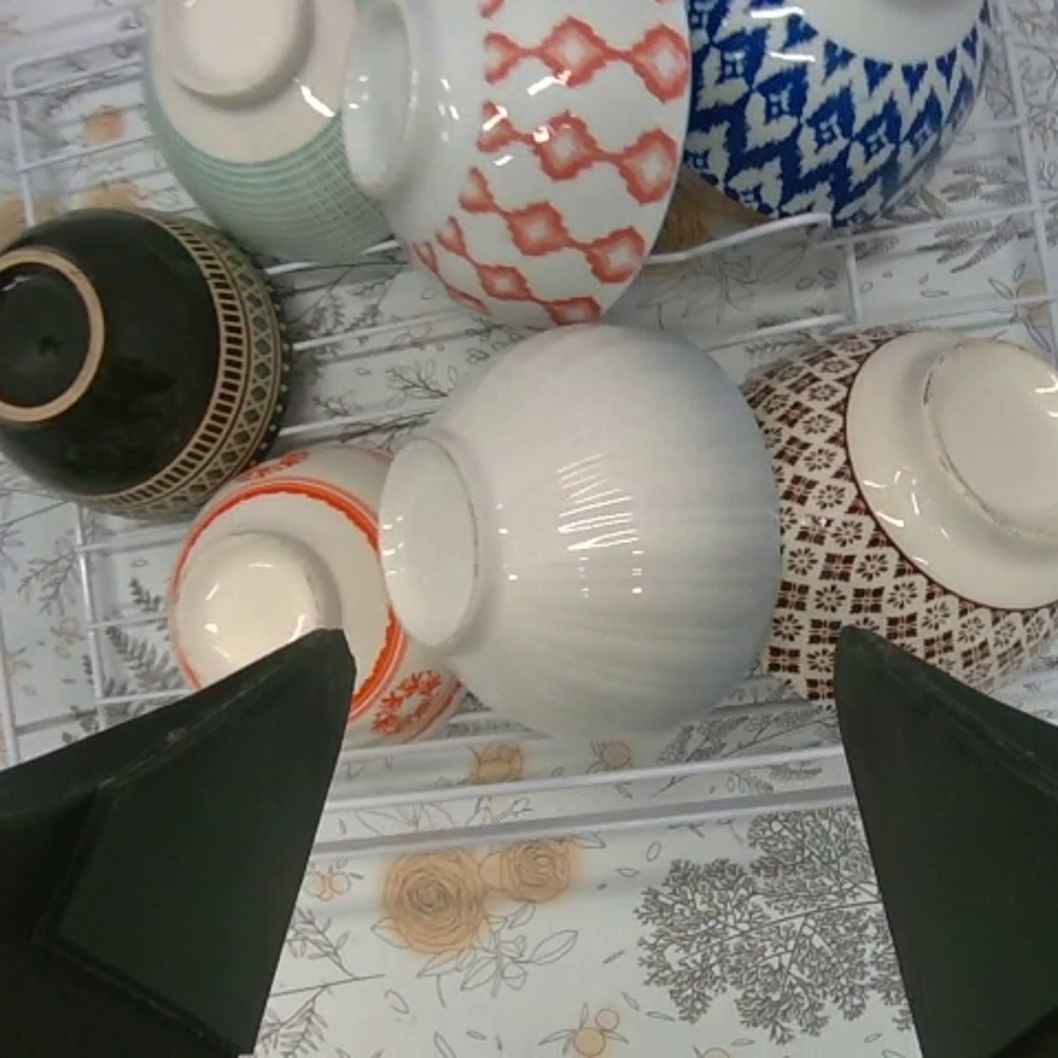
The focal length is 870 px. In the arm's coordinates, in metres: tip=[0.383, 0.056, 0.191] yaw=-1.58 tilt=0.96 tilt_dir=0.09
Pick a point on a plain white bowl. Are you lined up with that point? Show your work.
Plain white bowl: at (580, 516)
Spot straight below the gripper: (623, 640)
Gap right in the image ≈ -0.008 m
Gap up in the image ≈ 0.028 m
Image right, in the arm's axes = (cos(yaw), sin(yaw)) = (cos(-1.58), sin(-1.58)) = (-0.009, -1.000)
Image up, in the arm's axes = (-sin(yaw), cos(yaw)) = (1.000, -0.009)
Move = gap right × image right + gap up × image up = -0.008 × (-0.009, -1.000) + 0.028 × (1.000, -0.009) = (0.028, 0.008) m
Target = tip + move = (0.383, 0.056) + (0.028, 0.008) = (0.411, 0.064) m
Length of the move = √(0.028² + 0.008²) = 0.029 m
Lined up (within 0.02 m)? 0.029 ≥ 0.02, so no
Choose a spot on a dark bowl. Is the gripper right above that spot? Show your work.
Dark bowl: at (120, 340)
Spot straight below the gripper: (623, 640)
Gap right in the image ≈ -0.158 m
Gap up in the image ≈ 0.090 m
Image right, in the arm's axes = (cos(yaw), sin(yaw)) = (cos(-1.58), sin(-1.58)) = (-0.009, -1.000)
Image up, in the arm's axes = (-sin(yaw), cos(yaw)) = (1.000, -0.009)
Move = gap right × image right + gap up × image up = -0.158 × (-0.009, -1.000) + 0.090 × (1.000, -0.009) = (0.091, 0.157) m
Target = tip + move = (0.383, 0.056) + (0.091, 0.157) = (0.474, 0.213) m
Length of the move = √(0.091² + 0.157²) = 0.181 m
Lined up (within 0.02 m)? 0.181 ≥ 0.02, so no
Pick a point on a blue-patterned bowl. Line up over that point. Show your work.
Blue-patterned bowl: at (829, 104)
Spot straight below the gripper: (623, 640)
Gap right in the image ≈ 0.052 m
Gap up in the image ≈ 0.136 m
Image right, in the arm's axes = (cos(yaw), sin(yaw)) = (cos(-1.58), sin(-1.58)) = (-0.009, -1.000)
Image up, in the arm's axes = (-sin(yaw), cos(yaw)) = (1.000, -0.009)
Move = gap right × image right + gap up × image up = 0.052 × (-0.009, -1.000) + 0.136 × (1.000, -0.009) = (0.136, -0.053) m
Target = tip + move = (0.383, 0.056) + (0.136, -0.053) = (0.519, 0.003) m
Length of the move = √(0.136² + (-0.053)²) = 0.146 m
Already lined up (within 0.02 m)? 0.146 ≥ 0.02, so no
